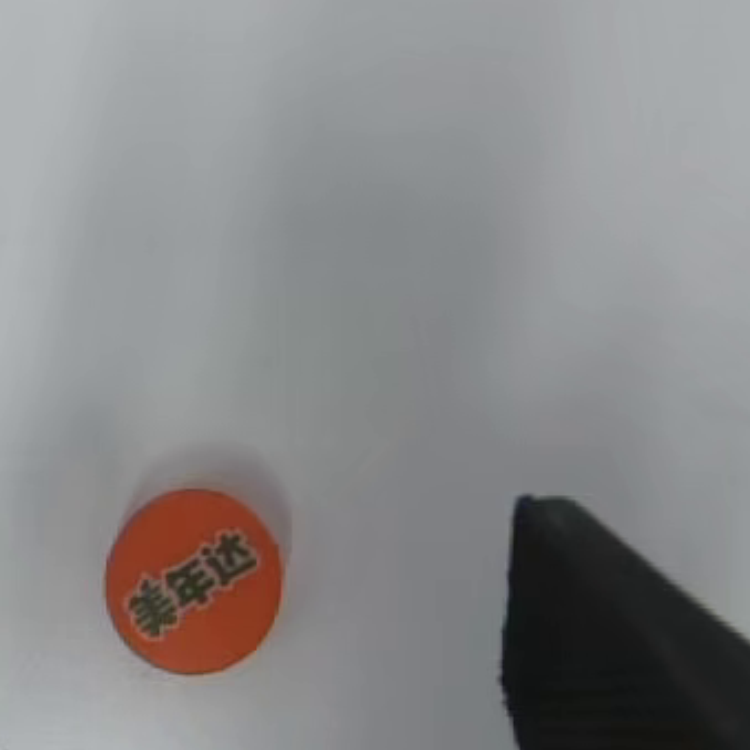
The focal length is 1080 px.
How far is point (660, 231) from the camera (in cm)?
18.5
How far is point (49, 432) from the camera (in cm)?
17.9
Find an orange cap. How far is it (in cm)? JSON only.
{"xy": [195, 563], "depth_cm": 17.2}
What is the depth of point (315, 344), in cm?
18.2
